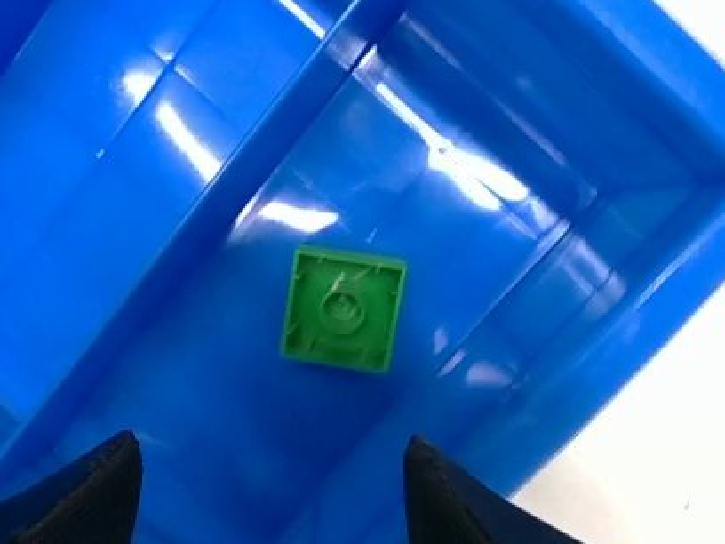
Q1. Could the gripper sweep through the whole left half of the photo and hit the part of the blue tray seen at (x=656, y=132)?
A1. no

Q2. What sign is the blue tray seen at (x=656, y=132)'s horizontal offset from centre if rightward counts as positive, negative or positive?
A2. positive

